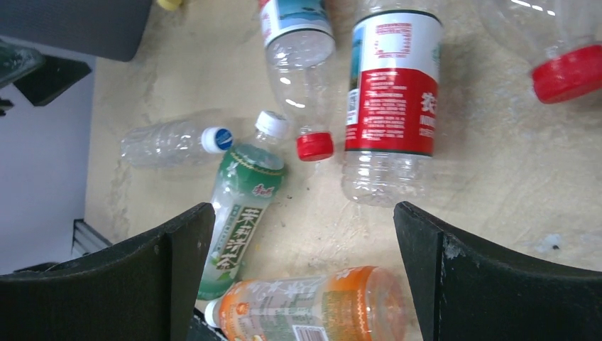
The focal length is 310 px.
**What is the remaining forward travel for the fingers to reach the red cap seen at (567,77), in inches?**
2.1

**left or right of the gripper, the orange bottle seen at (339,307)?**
right

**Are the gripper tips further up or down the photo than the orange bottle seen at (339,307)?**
up

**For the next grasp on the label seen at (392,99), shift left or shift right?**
right

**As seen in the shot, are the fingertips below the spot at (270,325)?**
no

